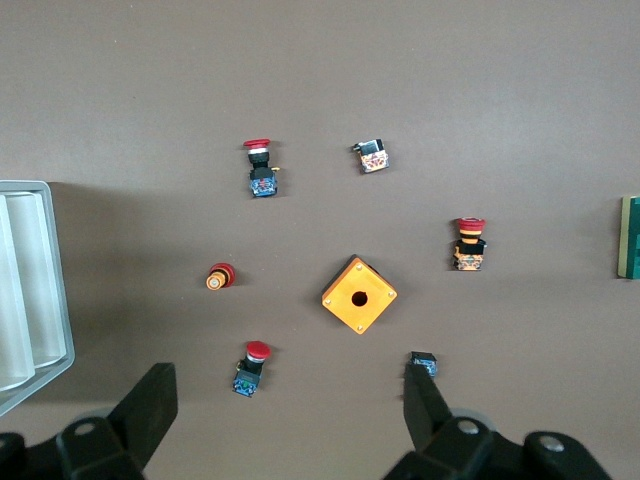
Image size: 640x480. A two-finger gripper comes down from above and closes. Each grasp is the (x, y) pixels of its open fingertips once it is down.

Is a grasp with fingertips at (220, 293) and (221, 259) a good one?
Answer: Yes

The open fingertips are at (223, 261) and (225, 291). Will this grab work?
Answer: Yes

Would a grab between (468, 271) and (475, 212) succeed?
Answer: Yes

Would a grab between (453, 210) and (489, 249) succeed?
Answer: Yes

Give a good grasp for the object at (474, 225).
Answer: [[448, 242], [487, 243]]

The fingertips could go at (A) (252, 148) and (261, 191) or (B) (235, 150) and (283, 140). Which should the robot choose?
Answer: B

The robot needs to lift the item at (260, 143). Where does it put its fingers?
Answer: [[244, 170], [282, 166]]

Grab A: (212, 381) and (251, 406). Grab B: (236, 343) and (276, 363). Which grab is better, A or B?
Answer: B

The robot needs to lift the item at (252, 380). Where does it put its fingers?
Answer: [[234, 359], [268, 371]]

